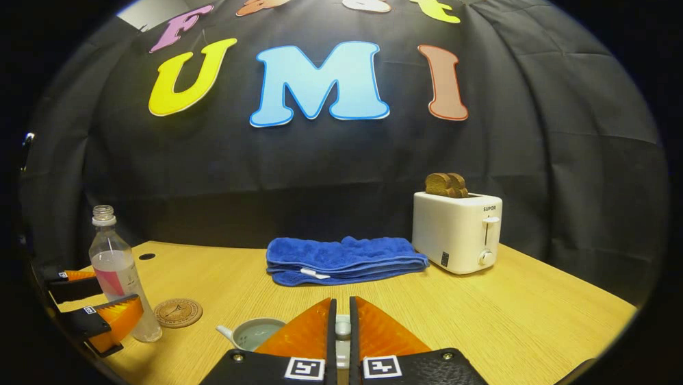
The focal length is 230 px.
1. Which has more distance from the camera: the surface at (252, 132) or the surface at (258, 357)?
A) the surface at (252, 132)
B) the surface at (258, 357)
A
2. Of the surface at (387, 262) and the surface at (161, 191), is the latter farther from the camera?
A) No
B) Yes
B
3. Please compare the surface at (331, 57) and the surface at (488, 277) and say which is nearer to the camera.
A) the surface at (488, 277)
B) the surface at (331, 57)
A
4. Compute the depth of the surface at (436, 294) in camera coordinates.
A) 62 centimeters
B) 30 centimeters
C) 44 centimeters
B
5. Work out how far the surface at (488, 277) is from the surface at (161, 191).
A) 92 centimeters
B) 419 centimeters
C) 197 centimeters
A
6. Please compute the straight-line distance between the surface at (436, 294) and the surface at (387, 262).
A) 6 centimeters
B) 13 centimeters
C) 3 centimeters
B
